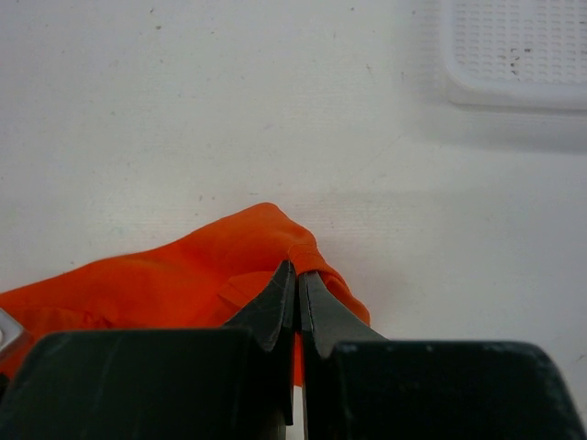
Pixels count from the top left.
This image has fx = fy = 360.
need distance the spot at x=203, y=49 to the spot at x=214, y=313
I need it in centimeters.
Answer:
roughly 32.3 centimeters
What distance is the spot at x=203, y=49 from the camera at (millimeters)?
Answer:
roughly 450 millimeters
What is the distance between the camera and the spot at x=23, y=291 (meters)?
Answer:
roughly 0.395 meters
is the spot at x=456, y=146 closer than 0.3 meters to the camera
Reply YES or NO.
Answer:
NO
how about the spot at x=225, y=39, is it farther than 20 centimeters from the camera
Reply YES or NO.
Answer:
YES
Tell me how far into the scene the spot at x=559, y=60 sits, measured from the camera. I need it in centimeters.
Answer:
roughly 42.0 centimeters
